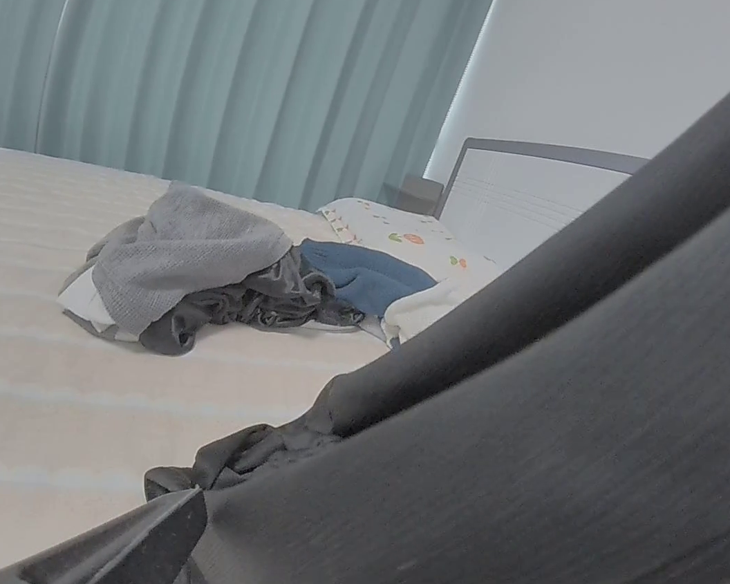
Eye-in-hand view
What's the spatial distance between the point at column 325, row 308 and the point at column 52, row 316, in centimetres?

~31.4 cm

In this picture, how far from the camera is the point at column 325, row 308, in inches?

~18.2 in

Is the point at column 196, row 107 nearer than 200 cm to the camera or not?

Yes

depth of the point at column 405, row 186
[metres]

~1.583 m

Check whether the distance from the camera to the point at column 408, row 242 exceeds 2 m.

No

